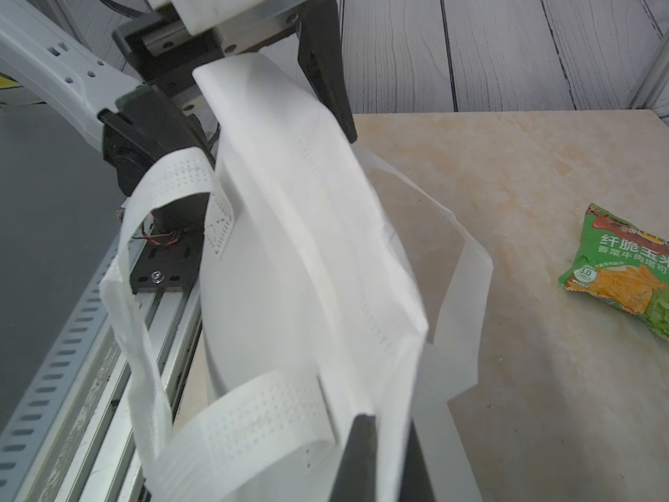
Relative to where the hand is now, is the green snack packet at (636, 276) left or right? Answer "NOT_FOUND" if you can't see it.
right
